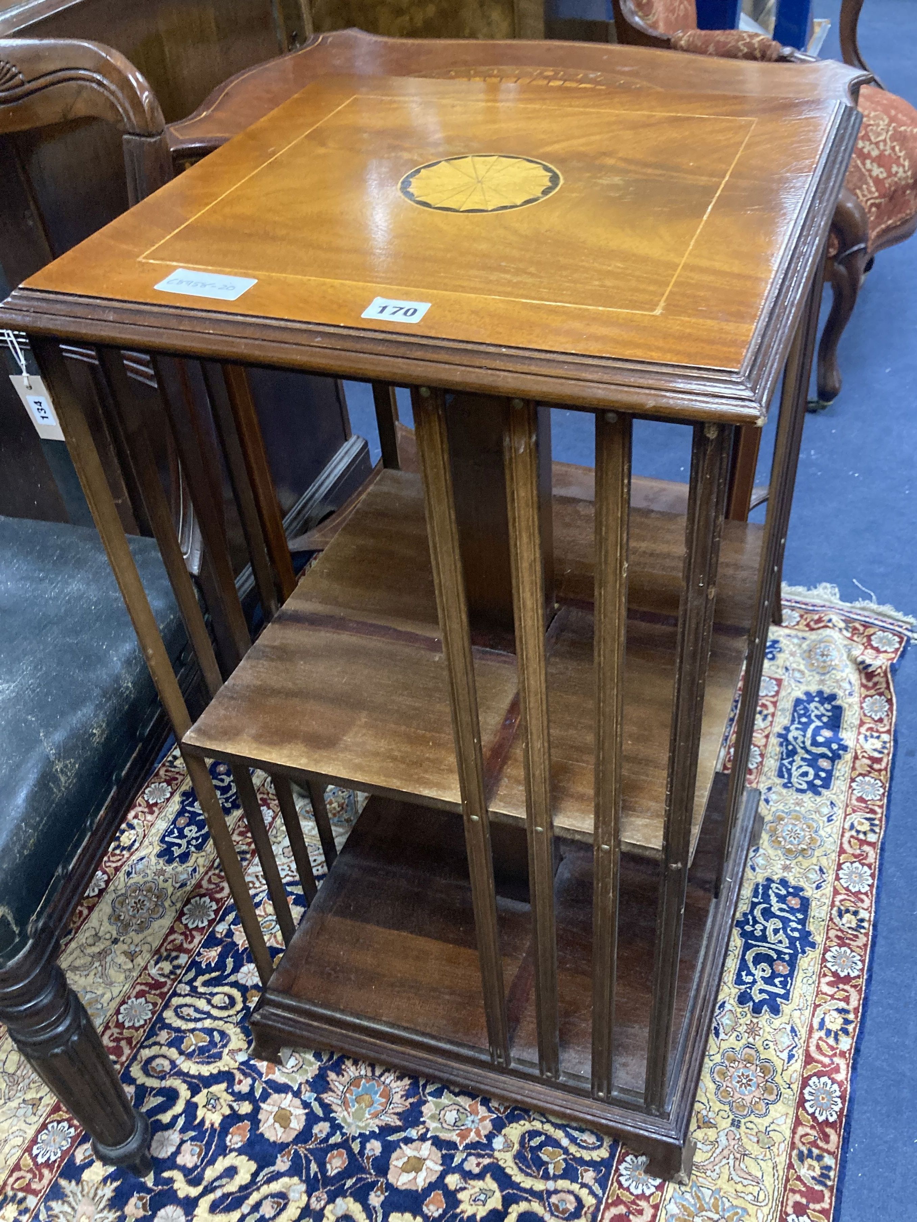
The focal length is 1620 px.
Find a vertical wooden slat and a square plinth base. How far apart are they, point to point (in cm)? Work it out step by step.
Vertical wooden slat: pixel (683, 737), depth ~ 121.8 cm
Square plinth base: pixel (432, 975), depth ~ 160.6 cm
Gap across the image ~ 33.1 cm
Depth gap = 160.6 - 121.8 = 38.8 cm
Straight-line distance = sqrt(gap across the image**2 + depth gap**2) = sqrt(33.1**2 + 38.8**2) = 51.0 cm
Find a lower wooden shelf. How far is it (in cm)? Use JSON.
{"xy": [395, 671], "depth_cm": 142.4}
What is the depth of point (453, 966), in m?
1.612
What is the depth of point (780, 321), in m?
1.084
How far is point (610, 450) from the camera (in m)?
1.093
